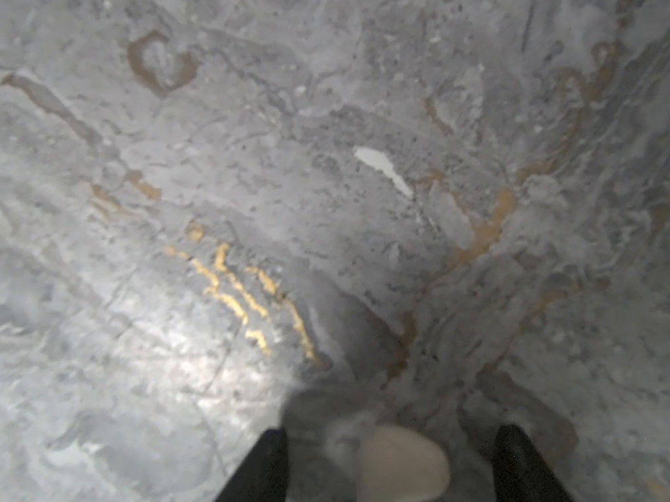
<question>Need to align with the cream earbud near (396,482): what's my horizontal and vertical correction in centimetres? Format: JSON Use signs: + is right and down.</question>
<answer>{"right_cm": 0.0, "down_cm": 0.6}</answer>
